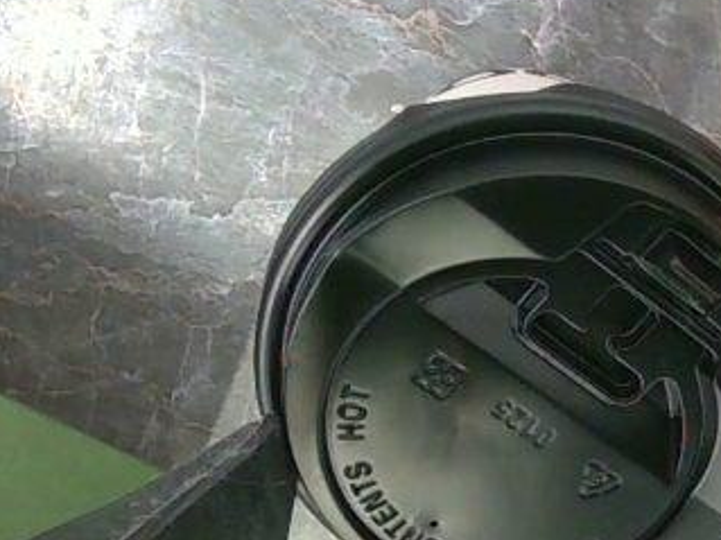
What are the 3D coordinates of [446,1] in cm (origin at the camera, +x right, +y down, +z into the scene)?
(2.2, -6.5, 24.2)

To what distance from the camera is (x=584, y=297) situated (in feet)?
0.437

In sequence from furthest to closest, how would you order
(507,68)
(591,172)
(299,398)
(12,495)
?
(507,68)
(12,495)
(299,398)
(591,172)

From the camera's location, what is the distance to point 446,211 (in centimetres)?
13.2

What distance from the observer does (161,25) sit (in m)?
0.252

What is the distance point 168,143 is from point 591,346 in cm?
15.5

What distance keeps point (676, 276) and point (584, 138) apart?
0.023m

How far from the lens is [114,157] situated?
26.5 centimetres

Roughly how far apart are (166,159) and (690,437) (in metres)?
0.166

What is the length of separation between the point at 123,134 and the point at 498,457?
0.153 m

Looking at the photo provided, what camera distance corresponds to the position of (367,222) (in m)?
0.137

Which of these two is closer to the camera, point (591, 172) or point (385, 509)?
point (591, 172)

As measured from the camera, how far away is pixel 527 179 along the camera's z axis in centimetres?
12.9

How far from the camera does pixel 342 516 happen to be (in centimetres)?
15.5

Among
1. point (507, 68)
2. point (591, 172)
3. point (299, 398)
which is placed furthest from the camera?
point (507, 68)

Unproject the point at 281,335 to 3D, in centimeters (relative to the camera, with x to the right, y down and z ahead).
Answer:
(-1.1, 1.0, 14.9)

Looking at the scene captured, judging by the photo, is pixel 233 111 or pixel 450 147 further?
pixel 233 111

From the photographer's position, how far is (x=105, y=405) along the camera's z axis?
0.292 metres

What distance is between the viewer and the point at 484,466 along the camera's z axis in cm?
14.8

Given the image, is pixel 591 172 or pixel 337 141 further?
pixel 337 141

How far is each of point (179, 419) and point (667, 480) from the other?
0.581ft

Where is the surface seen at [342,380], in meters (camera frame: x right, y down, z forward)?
(-0.002, 0.016, 0.145)

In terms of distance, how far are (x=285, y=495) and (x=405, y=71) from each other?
0.133 metres
